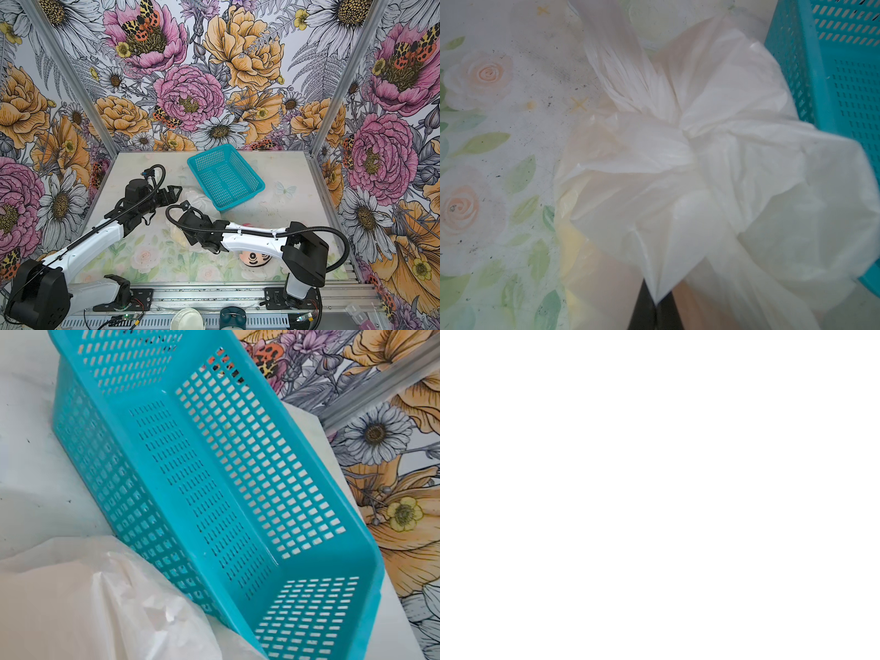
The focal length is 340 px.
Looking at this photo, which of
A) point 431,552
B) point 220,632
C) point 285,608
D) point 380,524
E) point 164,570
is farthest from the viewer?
point 380,524

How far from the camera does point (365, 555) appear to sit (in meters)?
0.440

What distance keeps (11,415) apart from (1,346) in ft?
0.267

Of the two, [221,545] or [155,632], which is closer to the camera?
[155,632]

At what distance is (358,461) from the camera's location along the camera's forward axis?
863mm

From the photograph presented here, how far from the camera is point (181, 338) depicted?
0.414m

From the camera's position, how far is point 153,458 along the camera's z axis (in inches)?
15.63

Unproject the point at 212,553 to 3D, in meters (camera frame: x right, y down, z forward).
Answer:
(-0.012, 0.062, 0.403)

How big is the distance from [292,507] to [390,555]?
434mm

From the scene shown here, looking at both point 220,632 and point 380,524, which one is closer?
point 220,632

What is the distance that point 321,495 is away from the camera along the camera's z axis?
1.466ft

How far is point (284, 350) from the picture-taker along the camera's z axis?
659mm

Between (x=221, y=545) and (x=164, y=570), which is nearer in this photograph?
(x=164, y=570)

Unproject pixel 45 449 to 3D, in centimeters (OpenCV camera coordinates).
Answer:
(-16.6, -4.1, 29.7)

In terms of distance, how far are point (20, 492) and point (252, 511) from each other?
0.296 meters

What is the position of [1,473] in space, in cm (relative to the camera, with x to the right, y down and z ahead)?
(-18.6, -1.7, 25.5)

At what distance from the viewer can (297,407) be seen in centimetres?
83.9

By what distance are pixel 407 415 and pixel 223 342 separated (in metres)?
0.519

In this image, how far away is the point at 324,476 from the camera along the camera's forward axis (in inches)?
17.33

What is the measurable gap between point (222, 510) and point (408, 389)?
55.7 centimetres

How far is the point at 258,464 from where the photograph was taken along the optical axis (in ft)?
1.497

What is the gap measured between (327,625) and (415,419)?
575 millimetres

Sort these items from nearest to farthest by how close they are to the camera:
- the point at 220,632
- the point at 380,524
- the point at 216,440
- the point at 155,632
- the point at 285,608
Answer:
the point at 155,632
the point at 220,632
the point at 285,608
the point at 216,440
the point at 380,524
